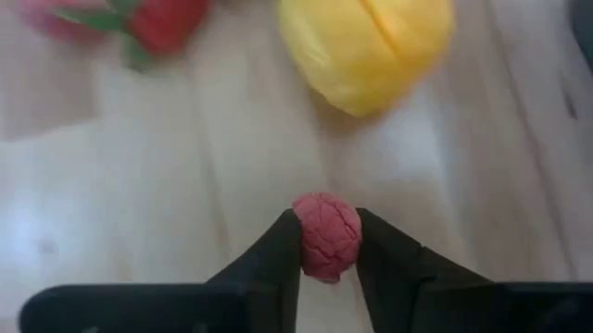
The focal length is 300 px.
1. From where this photo was taken, how far away is the spot at (x=399, y=67)? In inches, please.
3.3 inches
2. From where this photo was taken, how far away is the spot at (x=405, y=129)? In inches, please.
4.6 inches
3. From where this photo was taken, how far away is the spot at (x=157, y=166)? In inches, please.
4.9 inches
4. From where this photo was taken, how far away is the spot at (x=455, y=192)? In inches, please.
4.5 inches
5. From where this photo was taken, how far away is the spot at (x=268, y=67)? In inches, please.
4.9 inches
